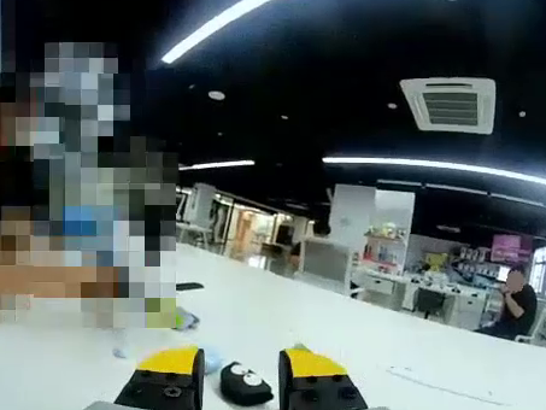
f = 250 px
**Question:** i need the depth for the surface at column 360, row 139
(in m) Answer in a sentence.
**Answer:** The camera is separated from the surface at column 360, row 139 by 3.471 metres.

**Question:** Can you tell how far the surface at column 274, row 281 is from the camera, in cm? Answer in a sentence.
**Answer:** Relative to the camera, the surface at column 274, row 281 sits at a depth of 108.0 centimetres.

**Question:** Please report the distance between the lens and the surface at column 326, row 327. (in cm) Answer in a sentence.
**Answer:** Relative to the camera, the surface at column 326, row 327 sits at a depth of 59.1 centimetres.

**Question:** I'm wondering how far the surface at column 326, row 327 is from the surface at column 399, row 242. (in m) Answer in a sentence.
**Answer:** The direct distance between the surface at column 399, row 242 and the surface at column 326, row 327 works out to 3.556 metres.

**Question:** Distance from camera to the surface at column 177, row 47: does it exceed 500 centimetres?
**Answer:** no

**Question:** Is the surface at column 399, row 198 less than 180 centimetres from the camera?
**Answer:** no

